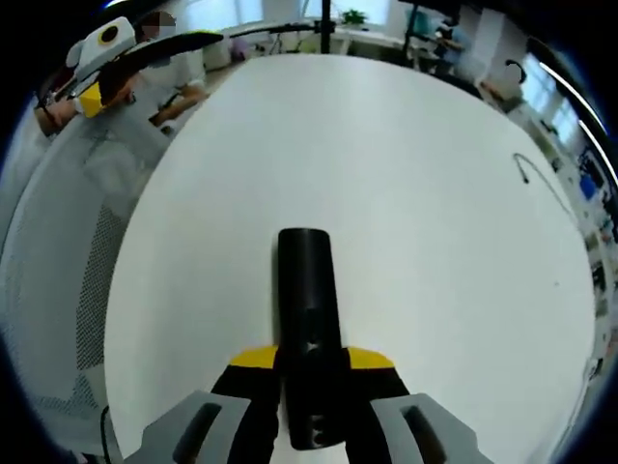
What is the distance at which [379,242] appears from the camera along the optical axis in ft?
0.51

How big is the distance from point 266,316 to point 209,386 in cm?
7.1

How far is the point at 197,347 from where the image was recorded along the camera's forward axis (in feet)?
0.39

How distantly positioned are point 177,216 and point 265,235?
94 millimetres

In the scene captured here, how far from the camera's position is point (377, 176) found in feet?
0.60

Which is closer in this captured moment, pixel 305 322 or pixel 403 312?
pixel 305 322

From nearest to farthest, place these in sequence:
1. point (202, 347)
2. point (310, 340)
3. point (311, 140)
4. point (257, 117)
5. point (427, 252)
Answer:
point (310, 340) < point (202, 347) < point (427, 252) < point (311, 140) < point (257, 117)

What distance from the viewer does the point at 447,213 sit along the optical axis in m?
0.17

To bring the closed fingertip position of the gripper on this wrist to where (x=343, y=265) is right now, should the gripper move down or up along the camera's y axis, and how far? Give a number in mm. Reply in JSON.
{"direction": "up", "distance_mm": 44}

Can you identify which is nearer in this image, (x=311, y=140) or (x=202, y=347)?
(x=202, y=347)

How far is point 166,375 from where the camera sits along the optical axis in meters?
0.11

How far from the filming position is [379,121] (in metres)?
0.23

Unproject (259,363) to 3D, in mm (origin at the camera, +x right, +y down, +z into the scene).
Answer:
(-23, 52, 81)

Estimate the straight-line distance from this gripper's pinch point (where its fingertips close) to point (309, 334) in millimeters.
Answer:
30

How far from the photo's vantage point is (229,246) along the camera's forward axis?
15.2cm

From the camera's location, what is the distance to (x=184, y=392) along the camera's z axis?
10.4 cm

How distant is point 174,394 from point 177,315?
0.221 feet

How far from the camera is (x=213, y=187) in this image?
0.578 ft

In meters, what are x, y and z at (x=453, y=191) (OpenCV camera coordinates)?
(0.158, -0.063, 0.180)

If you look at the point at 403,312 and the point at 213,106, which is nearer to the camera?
the point at 403,312

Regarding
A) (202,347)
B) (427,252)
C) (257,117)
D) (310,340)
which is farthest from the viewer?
(257,117)

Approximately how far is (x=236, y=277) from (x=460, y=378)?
198 mm

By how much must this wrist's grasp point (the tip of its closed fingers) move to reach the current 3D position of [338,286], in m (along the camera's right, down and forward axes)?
(0.008, -0.029, 0.013)

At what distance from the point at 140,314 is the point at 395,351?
207 millimetres

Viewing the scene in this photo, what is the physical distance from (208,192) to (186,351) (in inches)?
5.55

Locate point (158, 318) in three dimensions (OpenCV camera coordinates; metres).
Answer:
(-0.123, 0.056, 0.126)

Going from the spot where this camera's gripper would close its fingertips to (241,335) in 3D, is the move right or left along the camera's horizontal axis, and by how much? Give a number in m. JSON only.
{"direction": "left", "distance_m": 0.058}
